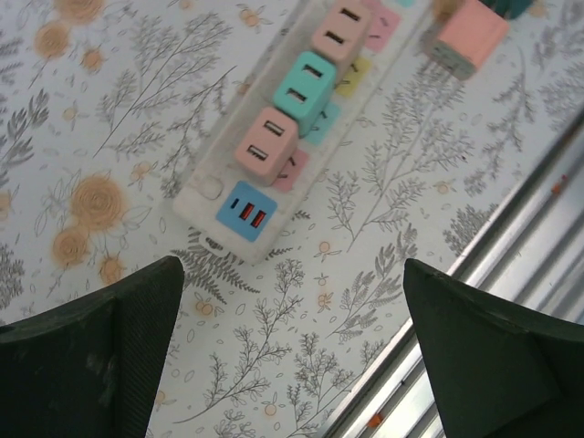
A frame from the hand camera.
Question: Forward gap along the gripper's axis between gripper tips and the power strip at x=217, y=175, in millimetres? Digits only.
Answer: 110

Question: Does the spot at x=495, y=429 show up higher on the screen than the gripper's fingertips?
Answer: no

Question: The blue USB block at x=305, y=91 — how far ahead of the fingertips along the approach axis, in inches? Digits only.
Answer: 4.6

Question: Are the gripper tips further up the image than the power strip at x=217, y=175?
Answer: no

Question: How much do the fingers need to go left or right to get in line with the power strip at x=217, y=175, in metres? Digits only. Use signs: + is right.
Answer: -0.054

